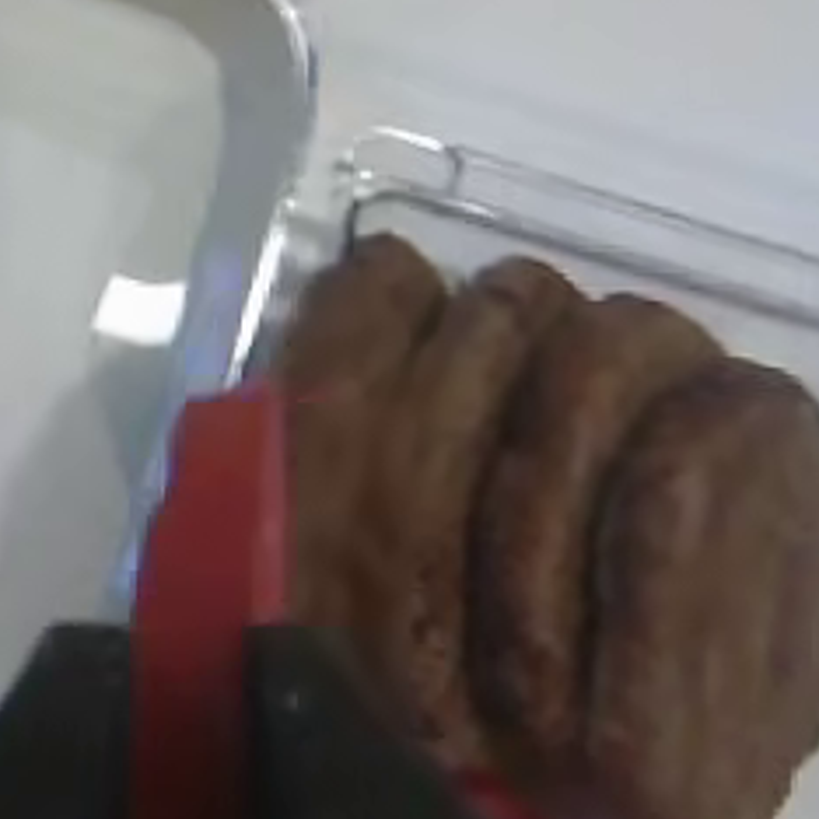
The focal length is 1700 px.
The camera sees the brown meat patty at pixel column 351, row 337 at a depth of 25.4 centimetres.
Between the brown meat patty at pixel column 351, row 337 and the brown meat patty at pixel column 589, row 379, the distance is 4.8 centimetres.
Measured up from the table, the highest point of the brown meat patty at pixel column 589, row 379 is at 6.4 centimetres.
